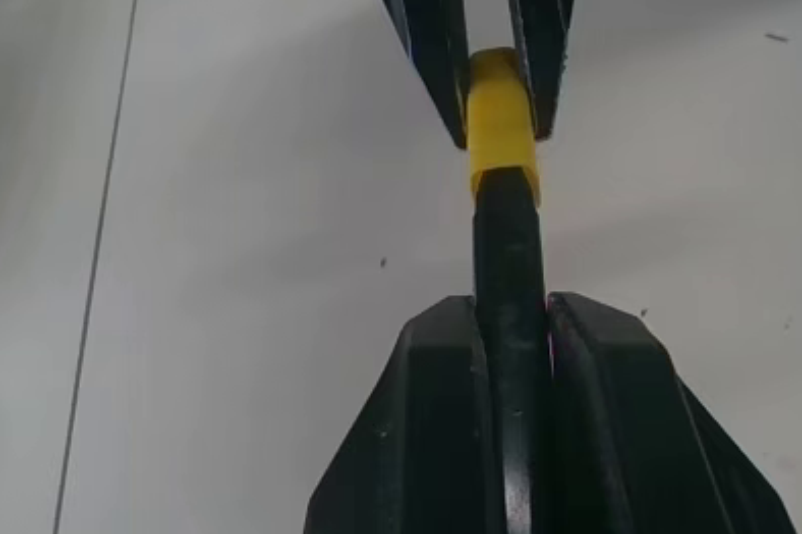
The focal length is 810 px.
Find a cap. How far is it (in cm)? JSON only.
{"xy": [495, 127], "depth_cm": 11.8}
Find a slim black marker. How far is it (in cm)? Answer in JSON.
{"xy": [503, 247], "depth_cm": 10.0}
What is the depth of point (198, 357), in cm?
22.8
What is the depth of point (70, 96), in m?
0.315
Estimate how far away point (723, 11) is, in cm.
21.1
